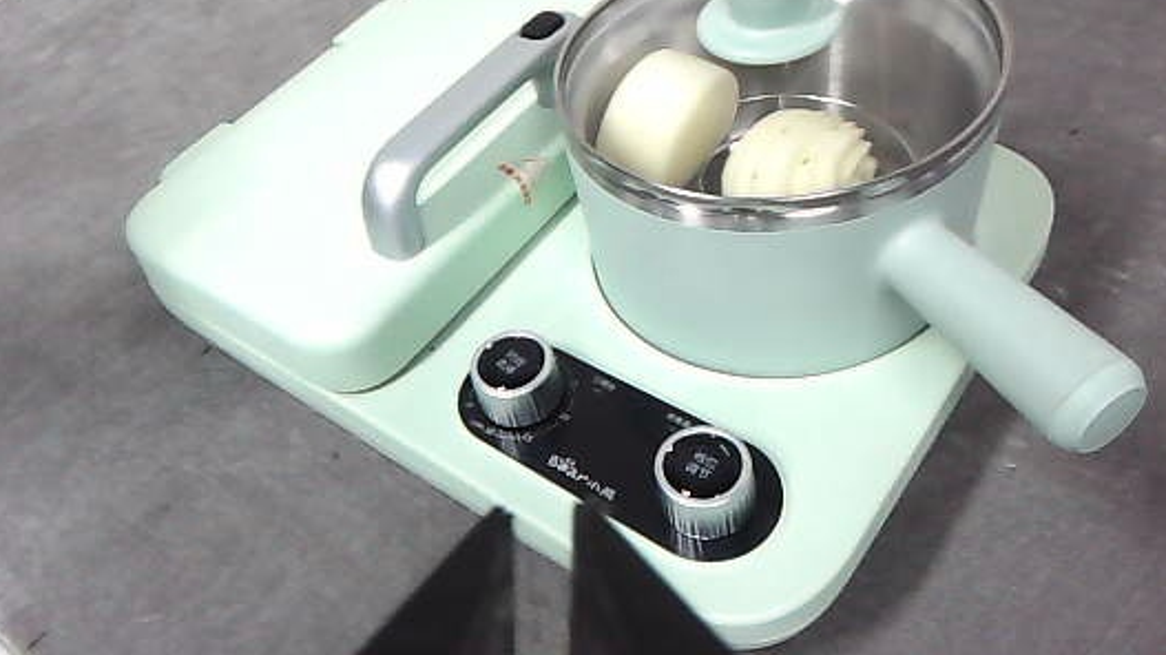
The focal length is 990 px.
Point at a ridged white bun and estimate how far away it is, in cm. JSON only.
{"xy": [799, 151], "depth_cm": 36.5}
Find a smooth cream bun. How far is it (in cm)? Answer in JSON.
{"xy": [669, 109], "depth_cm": 38.8}
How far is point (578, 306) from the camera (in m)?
0.420
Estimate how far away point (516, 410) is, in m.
0.372
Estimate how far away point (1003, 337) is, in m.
0.297
